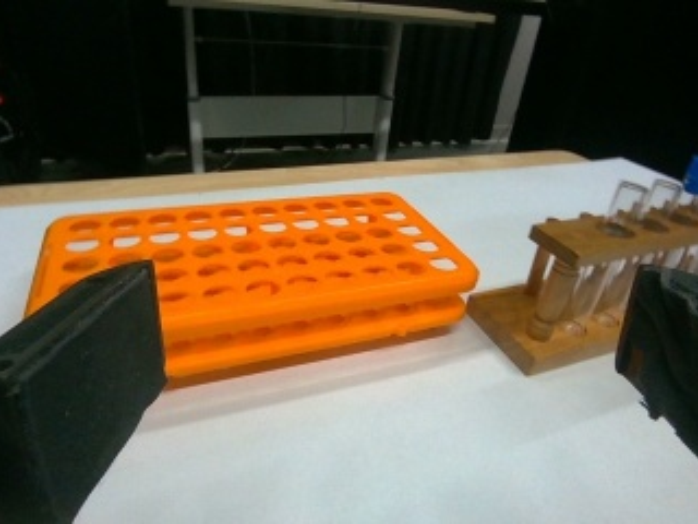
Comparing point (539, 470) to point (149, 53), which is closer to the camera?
point (539, 470)

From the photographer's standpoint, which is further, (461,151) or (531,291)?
(461,151)

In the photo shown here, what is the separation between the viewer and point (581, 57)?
1.353m

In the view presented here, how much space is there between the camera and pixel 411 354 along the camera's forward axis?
290 millimetres

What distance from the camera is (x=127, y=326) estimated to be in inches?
2.79

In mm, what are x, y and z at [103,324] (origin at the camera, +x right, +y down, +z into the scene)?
(-34, 9, 65)

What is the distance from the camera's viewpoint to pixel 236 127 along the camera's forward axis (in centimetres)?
174.8

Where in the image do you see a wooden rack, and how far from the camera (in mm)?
(585, 241), 254 mm

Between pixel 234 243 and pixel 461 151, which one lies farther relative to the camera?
pixel 461 151

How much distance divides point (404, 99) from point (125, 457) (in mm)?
2397

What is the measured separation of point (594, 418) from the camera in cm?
26.0

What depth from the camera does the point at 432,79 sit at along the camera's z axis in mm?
2403

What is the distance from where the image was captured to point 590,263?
9.65 inches

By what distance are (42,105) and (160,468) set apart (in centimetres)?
193.6

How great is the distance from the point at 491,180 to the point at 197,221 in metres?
0.382

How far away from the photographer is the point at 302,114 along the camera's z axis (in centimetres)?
180.9

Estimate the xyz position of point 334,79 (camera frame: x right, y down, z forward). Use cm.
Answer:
(-6.4, -82.0, 212.4)

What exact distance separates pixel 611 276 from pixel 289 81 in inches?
77.15
